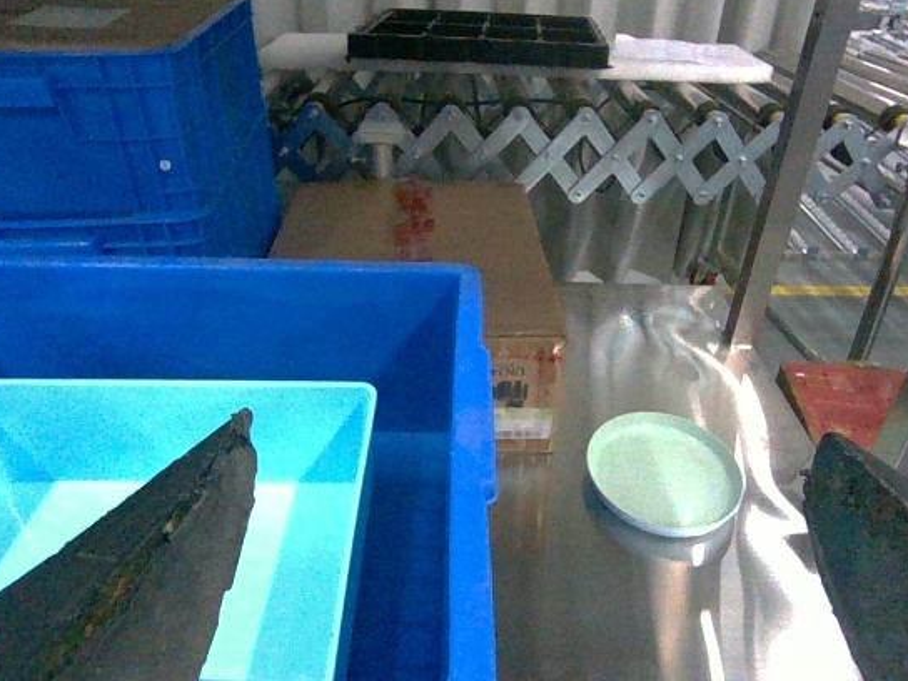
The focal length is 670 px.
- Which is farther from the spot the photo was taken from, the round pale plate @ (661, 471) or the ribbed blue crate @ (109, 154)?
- the round pale plate
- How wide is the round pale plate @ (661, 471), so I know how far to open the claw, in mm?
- 179 mm
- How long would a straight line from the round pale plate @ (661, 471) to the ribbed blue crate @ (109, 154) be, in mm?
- 694 mm
